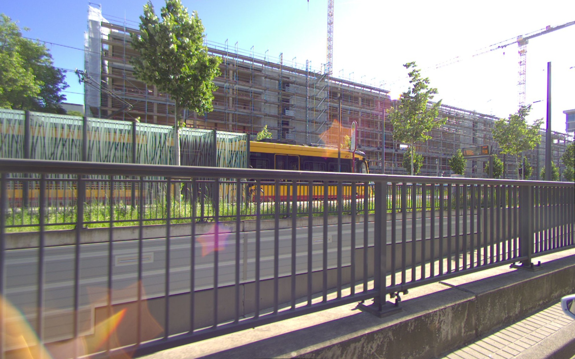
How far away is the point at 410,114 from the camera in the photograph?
13.2 meters

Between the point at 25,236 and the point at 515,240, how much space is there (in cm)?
787

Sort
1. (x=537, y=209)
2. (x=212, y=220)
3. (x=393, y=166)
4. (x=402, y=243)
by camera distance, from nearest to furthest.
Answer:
(x=537, y=209)
(x=212, y=220)
(x=402, y=243)
(x=393, y=166)

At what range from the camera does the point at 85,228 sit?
19.6ft

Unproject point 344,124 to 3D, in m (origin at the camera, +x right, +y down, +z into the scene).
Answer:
(10.45, -10.62, 56.62)

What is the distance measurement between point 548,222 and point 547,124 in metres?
23.1

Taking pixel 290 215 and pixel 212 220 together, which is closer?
pixel 212 220

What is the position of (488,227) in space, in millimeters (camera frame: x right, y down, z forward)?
(2131, 475, 3171)

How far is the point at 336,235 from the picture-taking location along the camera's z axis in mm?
9213

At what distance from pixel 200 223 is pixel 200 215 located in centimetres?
26

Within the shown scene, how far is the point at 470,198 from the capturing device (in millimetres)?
3025

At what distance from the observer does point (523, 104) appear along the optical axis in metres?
18.0

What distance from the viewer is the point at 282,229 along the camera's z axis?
8.23m

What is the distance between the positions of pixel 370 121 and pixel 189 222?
6879 centimetres

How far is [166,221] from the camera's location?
7.28 metres

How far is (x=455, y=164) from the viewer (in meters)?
41.2

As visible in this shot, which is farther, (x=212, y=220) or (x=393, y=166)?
(x=393, y=166)

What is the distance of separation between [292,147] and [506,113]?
13.7 m

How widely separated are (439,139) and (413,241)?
7128 cm

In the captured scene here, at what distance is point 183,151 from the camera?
952 centimetres

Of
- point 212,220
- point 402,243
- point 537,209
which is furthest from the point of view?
point 402,243

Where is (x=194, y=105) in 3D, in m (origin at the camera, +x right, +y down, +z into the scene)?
(-2.76, -2.13, 8.51)

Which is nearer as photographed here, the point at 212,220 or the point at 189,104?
the point at 212,220
